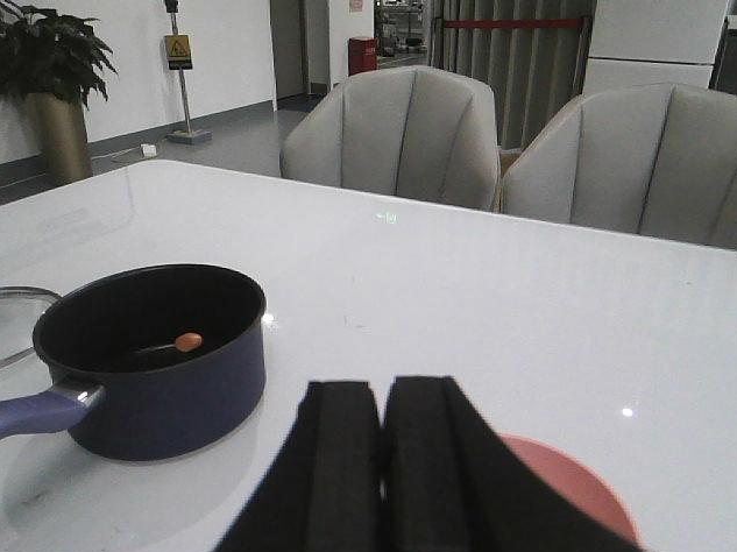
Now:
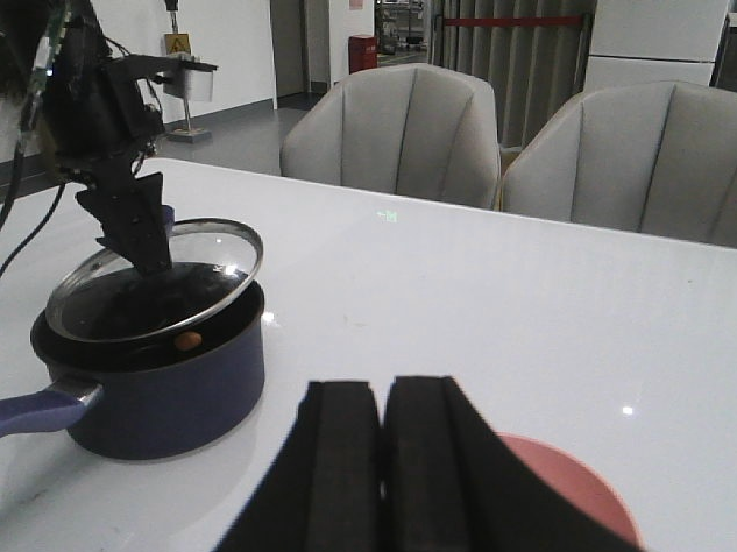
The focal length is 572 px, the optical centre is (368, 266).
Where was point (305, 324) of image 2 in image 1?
[306, 325]
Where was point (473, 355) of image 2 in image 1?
[473, 357]
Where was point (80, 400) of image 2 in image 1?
[82, 401]
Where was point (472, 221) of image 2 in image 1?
[471, 223]
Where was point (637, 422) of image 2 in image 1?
[636, 423]
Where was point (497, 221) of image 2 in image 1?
[497, 223]
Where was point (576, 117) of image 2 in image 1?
[576, 118]
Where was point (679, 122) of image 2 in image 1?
[678, 124]
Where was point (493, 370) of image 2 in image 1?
[493, 372]
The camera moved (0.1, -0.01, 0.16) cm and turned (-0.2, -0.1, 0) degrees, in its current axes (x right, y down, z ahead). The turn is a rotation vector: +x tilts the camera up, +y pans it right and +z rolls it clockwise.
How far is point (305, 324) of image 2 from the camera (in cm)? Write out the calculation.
Match in image 1: (306, 325)
Lens distortion: small
With the camera's turn undone = (306, 325) rotated by (0.2, 0.1, 0) degrees = (307, 323)
Disparity in x = 307 − 305 = 2 px, too small to triangulate
Estimated depth ≈ 59.6 cm
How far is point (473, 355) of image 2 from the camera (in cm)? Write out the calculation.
Match in image 1: (473, 357)
Lens distortion: small
With the camera's turn undone = (473, 357) rotated by (0.2, 0.1, 0) degrees = (474, 355)
Disparity in x = 474 − 473 = 1 px, too small to triangulate
Estimated depth ≈ 54.8 cm
